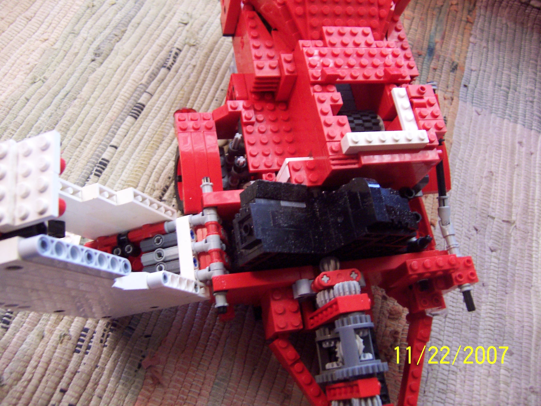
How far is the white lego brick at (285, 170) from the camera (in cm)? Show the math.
Endpoints: (276, 181), (305, 156)
True span ≈ 2.3 cm
Span in the image = sqrt((305 - 276)^2 + (181 - 156)^2) = 38 px
Focal length ≈ 520 px
Depth = focal length * true span / span in the image = 520 * 2.3 / 38 = 31.5 cm
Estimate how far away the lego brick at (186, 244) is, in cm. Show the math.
Endpoints: (181, 216), (188, 278)
True span ≈ 3.4 cm
Span in the image = sqrt((188 - 181)^2 + (278 - 216)^2) = 62 px
Depth = focal length * true span / span in the image = 520 * 3.4 / 62 = 28.5 cm
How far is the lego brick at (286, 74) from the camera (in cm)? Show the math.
Endpoints: (289, 53), (285, 101)
True span ≈ 3.0 cm
Span in the image = sqrt((289 - 285)^2 + (101 - 53)^2) = 48 px
Depth = focal length * true span / span in the image = 520 * 3.0 / 48 = 32.5 cm
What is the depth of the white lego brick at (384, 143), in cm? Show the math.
Endpoints: (341, 143), (428, 136)
True span ≈ 4.8 cm
Span in the image = sqrt((428 - 341)^2 + (143 - 136)^2) = 87 px
Depth = focal length * true span / span in the image = 520 * 4.8 / 87 = 28.7 cm
